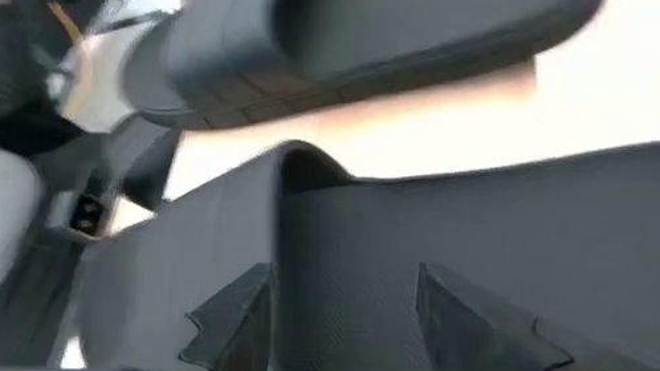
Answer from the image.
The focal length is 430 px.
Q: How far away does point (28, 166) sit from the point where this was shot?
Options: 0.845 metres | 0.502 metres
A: 0.845 metres
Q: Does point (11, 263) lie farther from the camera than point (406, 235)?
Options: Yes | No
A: Yes
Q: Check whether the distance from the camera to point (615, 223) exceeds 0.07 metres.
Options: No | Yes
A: Yes
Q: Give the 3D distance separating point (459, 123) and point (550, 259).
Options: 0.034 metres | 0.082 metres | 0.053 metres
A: 0.082 metres
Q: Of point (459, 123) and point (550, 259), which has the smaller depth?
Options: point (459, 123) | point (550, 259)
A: point (550, 259)
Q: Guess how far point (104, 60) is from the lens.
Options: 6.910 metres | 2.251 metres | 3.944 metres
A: 2.251 metres
